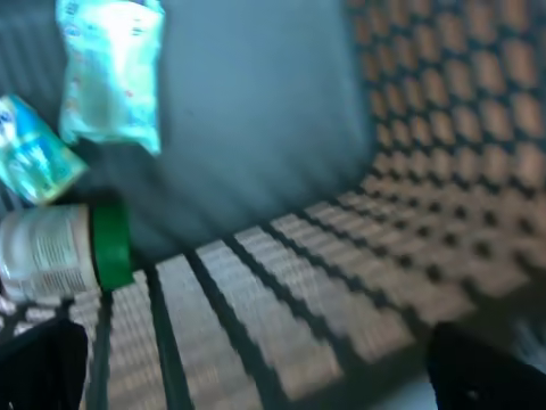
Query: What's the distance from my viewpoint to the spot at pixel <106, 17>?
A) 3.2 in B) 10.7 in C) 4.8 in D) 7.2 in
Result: B
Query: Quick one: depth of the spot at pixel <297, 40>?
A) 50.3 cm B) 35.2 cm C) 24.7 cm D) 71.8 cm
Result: B
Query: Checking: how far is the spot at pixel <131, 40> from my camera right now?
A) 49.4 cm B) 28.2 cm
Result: B
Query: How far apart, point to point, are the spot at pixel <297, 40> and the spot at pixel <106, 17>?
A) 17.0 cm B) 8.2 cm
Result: A
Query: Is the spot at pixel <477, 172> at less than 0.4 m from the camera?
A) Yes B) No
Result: A
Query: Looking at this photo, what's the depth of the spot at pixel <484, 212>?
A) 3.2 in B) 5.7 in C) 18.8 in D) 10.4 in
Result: D
